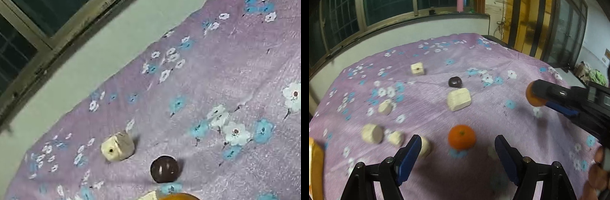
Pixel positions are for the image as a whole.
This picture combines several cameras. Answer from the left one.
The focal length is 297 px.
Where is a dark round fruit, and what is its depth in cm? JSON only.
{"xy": [165, 169], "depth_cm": 27.3}
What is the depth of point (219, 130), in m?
0.265
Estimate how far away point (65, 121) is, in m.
0.702
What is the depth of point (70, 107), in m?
1.464
